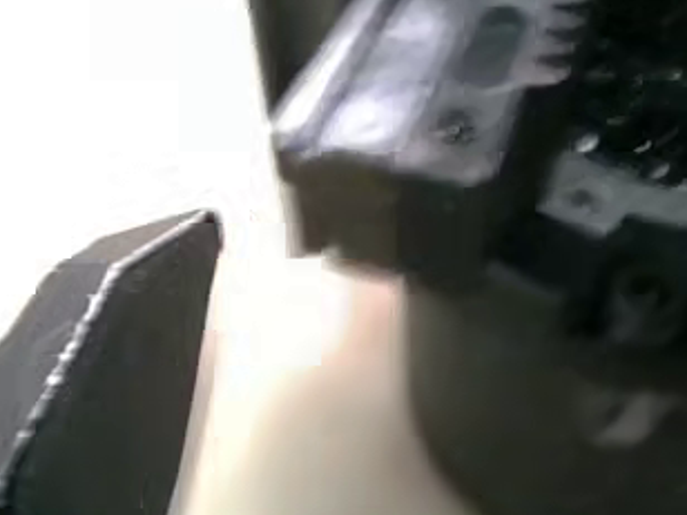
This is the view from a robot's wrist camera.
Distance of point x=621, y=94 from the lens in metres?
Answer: 0.067 m
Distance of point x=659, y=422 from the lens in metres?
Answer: 0.071 m
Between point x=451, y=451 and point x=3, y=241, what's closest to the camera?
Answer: point x=451, y=451
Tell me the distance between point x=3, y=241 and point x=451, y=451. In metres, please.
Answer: 0.070 m
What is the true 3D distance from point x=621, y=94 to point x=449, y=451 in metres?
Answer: 0.045 m
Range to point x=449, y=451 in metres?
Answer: 0.095 m
